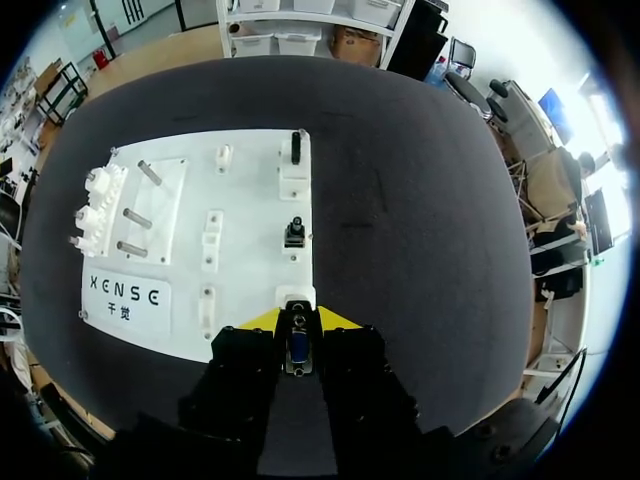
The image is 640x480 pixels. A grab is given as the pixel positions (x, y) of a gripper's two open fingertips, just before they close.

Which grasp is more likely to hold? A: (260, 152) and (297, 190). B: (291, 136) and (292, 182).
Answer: B

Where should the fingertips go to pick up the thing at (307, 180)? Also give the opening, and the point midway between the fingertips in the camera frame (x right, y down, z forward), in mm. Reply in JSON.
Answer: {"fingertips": [[268, 158], [321, 160]], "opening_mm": 50, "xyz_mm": [-13, -71, 192]}

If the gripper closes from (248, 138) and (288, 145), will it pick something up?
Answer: No

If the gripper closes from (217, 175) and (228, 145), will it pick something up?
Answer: Yes

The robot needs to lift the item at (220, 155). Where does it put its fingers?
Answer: [[210, 158], [238, 162]]

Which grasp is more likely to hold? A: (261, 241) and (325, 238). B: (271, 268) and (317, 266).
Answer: A

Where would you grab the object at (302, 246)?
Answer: [[271, 240], [315, 239]]

